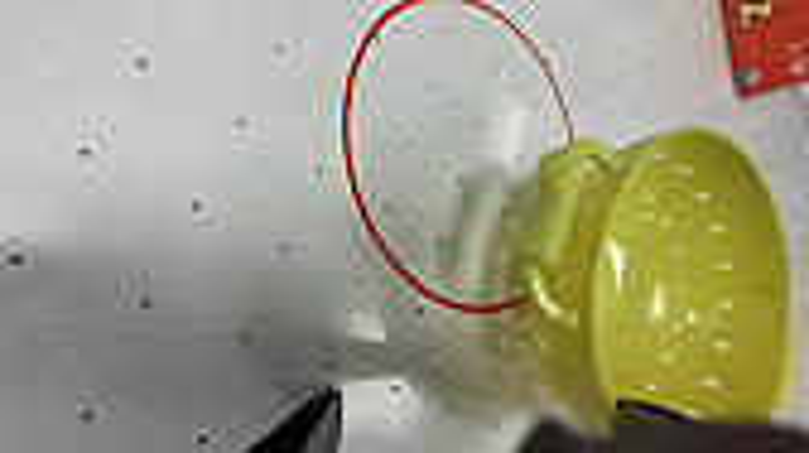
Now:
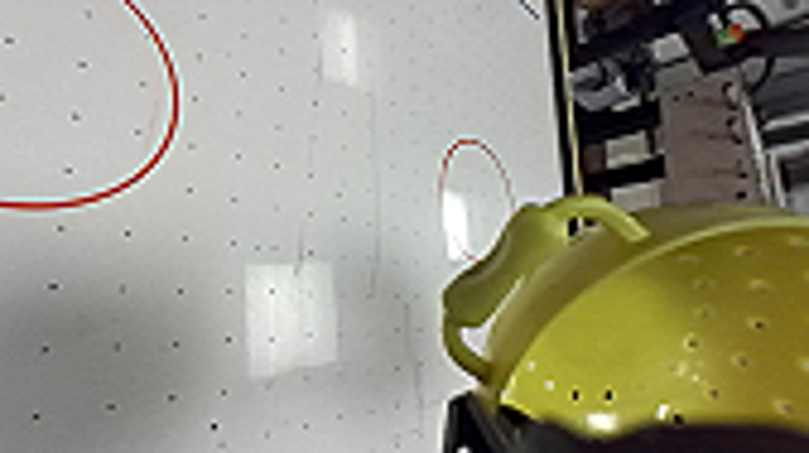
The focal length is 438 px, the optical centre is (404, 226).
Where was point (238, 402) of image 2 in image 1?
out of view
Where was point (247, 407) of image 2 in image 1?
out of view
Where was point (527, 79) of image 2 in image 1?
out of view
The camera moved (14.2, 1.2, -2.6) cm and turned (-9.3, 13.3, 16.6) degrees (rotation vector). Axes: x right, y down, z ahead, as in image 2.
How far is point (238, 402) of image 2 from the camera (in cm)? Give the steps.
Same point in image 1: out of view, so can't triangulate
Estimated depth ≈ 23.8 cm
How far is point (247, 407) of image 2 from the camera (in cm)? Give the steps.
Same point in image 1: out of view, so can't triangulate
Estimated depth ≈ 24.2 cm
